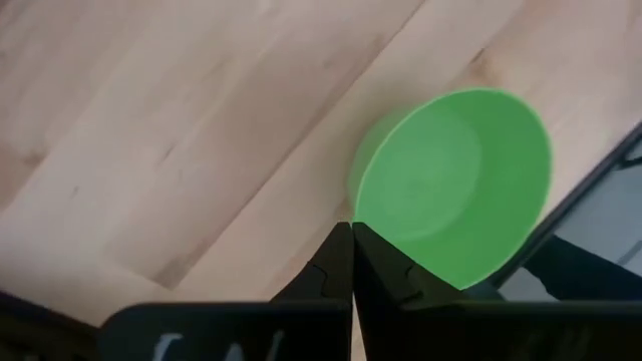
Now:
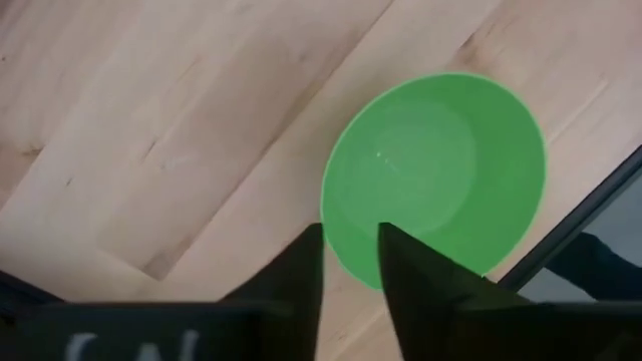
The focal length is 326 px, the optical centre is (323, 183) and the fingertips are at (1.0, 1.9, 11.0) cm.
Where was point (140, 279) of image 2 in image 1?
[151, 289]
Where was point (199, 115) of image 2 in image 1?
[220, 121]
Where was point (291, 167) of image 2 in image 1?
[311, 172]
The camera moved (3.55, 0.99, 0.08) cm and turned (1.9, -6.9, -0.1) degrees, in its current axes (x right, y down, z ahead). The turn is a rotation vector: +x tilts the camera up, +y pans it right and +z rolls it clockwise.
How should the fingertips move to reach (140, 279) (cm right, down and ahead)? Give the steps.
Same point in image 1: (151, 289)
Lens distortion: small
With the camera's turn undone = (151, 289) rotated by (-1.9, 6.9, 0.1) degrees = (197, 295)
Parallax in x = 197 - 140 = 57 px
Pixels from centre = 197 - 323 = -126 px
Depth = (focal length * move right - pixels from centre * move ahead) / parallax = (326 * 3.55 - (-126) * 0.08) / 57 = (1157.3 - (-10.08)) / 57 = 1167.38 / 57 = 20.5 cm
Right of the camera = (x - centre x) * depth / focal length = (140 - 323) * 20.5 / 326 = -11.5 cm
Down from the camera = (y - centre y) * depth / focal length = (279 - 183) * 20.5 / 326 = 6.0 cm
Offset = (right, down, depth) - fingertips = (-11.5, 6.0, 20.5) - (1.0, 1.9, 11.0) = (-12.5, 4.1, 9.5) cm
Would closing now pinch that exact spot? no
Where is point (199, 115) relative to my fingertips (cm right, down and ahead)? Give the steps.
Same point in image 1: (220, 121)
Lens distortion: small
With the camera's turn undone = (220, 121) rotated by (-1.9, 6.9, 0.1) degrees = (262, 134)
Parallax in x = 262 - 199 = 63 px
Pixels from centre = 262 - 323 = -61 px
Depth = (focal length * move right - pixels from centre * move ahead) / parallax = (326 * 3.55 - (-61) * 0.08) / 63 = (1157.3 - (-4.88)) / 63 = 1162.18 / 63 = 18.4 cm
Right of the camera = (x - centre x) * depth / focal length = (199 - 323) * 18.4 / 326 = -7.0 cm
Down from the camera = (y - centre y) * depth / focal length = (115 - 183) * 18.4 / 326 = -3.8 cm
Offset = (right, down, depth) - fingertips = (-7.0, -3.8, 18.4) - (1.0, 1.9, 11.0) = (-8.0, -5.7, 7.4) cm
Would closing now pinch that exact spot? no
